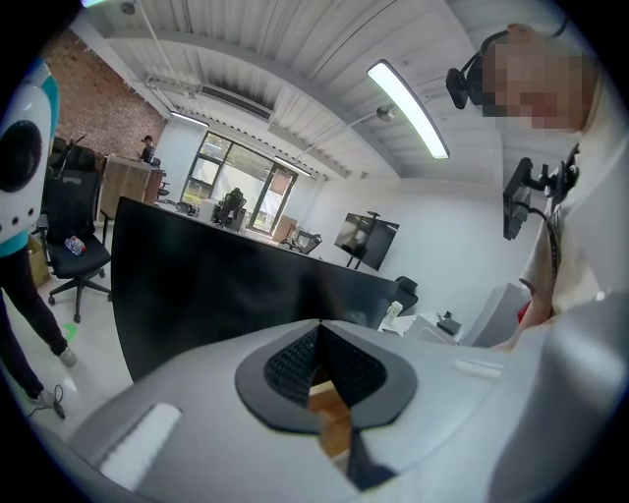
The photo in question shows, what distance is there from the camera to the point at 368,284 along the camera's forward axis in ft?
1.10

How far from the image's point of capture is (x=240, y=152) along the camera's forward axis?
13.778 feet

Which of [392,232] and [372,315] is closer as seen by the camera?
[372,315]

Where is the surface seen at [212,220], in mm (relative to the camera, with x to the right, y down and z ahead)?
(-2672, -706, 3335)

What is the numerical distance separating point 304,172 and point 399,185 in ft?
9.12

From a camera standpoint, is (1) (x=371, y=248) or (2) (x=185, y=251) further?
(1) (x=371, y=248)

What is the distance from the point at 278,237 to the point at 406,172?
4.36 meters

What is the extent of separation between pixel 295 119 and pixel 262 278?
131.36 inches

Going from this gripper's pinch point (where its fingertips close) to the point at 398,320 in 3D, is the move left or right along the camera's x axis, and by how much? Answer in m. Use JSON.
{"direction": "right", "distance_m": 0.762}

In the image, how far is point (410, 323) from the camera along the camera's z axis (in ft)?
4.02

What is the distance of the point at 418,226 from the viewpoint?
199.6 centimetres

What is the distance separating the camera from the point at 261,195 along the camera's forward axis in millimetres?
4940

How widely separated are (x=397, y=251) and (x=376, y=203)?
44.71 inches

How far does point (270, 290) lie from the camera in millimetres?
221

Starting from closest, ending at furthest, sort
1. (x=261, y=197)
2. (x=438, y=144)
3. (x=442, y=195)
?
(x=438, y=144) → (x=442, y=195) → (x=261, y=197)

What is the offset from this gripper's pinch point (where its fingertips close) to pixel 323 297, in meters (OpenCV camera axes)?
(0.006, 0.042, 0.167)

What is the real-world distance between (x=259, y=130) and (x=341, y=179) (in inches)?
106.95

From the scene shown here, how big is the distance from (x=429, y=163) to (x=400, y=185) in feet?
2.20

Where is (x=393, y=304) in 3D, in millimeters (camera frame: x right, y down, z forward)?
(601, 440, 1044)

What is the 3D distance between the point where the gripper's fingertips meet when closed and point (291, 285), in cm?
13.7

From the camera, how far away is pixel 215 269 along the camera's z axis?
0.17m

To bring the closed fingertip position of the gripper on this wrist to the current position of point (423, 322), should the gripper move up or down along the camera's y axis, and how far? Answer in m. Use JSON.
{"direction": "down", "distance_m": 0.404}

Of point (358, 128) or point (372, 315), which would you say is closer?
point (372, 315)

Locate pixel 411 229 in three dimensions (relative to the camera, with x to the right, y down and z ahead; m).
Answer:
(1.474, -0.289, 2.079)

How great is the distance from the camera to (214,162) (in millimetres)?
3980

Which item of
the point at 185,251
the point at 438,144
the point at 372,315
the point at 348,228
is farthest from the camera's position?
the point at 348,228

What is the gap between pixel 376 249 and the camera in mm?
2046
